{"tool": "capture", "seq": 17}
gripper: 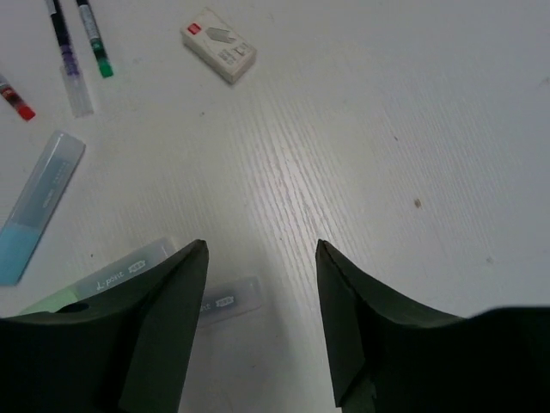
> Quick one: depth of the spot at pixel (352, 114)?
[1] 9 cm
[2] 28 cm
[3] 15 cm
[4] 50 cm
2
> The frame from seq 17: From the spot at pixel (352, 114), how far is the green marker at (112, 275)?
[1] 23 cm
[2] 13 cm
1
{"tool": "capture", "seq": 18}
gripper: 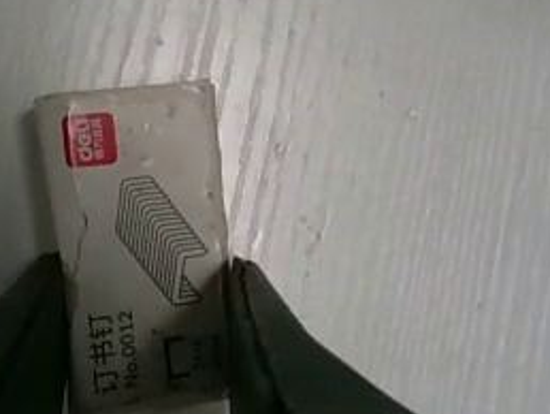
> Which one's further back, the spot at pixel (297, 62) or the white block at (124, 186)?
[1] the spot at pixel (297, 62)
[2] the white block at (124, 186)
1
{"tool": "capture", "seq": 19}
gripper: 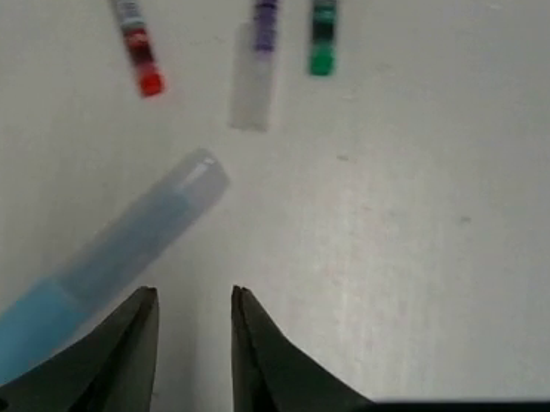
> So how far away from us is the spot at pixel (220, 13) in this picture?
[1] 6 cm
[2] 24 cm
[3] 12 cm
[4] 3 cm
2
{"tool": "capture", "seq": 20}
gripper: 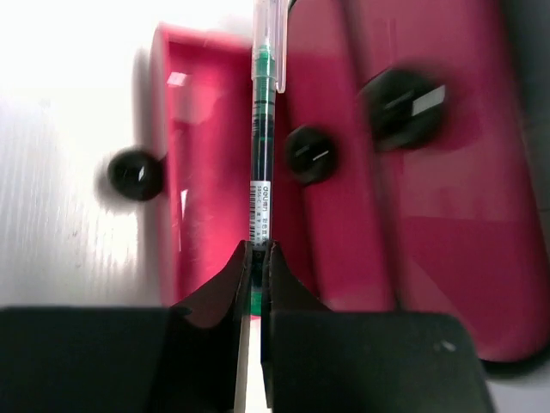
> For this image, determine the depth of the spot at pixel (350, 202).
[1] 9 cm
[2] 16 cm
2
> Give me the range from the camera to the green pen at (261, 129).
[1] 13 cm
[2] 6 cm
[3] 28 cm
1
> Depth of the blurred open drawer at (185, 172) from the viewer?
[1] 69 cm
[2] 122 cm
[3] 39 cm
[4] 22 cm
4
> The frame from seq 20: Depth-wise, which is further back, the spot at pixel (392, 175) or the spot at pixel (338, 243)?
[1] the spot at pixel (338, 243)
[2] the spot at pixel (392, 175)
1
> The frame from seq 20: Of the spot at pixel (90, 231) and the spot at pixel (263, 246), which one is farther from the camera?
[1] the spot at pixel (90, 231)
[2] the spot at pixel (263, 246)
1
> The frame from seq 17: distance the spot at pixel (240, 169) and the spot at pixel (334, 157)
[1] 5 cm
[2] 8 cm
2
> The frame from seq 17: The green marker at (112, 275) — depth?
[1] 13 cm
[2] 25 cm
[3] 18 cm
2
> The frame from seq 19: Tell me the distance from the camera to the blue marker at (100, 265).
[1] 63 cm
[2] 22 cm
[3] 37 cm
2
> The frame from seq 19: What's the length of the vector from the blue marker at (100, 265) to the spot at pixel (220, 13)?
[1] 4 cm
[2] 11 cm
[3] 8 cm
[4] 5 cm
2
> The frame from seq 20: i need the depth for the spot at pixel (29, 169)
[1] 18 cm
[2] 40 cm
1
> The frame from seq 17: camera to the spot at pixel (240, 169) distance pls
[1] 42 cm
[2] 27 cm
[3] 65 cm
2
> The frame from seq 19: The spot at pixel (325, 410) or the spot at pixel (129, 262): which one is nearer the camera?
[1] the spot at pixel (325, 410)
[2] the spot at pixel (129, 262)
1
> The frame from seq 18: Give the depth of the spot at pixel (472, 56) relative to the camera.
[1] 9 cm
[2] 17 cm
2
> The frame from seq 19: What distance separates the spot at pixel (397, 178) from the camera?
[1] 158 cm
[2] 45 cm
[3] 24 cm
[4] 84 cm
3
